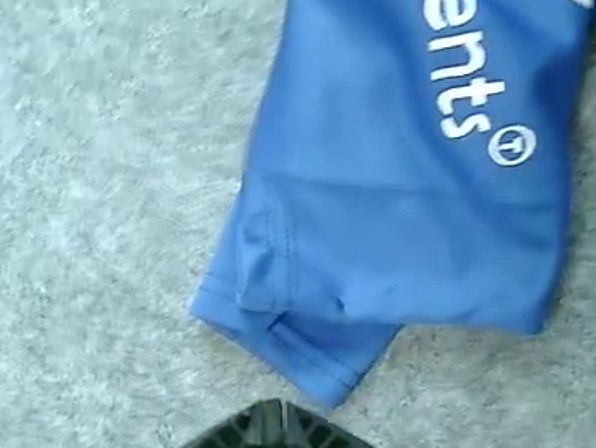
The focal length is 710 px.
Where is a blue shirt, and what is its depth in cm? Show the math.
Location: (431, 186)
Endpoints: (278, 48), (571, 182)
Apparent size = √((571 - 278)² + (182 - 48)²) = 322 px
True size ≈ 10.5 cm
Distance = focal length · true size / apparent size = 710 · 10.5 / 322 = 23.2 cm
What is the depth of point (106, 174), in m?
0.281
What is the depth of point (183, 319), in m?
0.279
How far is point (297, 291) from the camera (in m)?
0.243
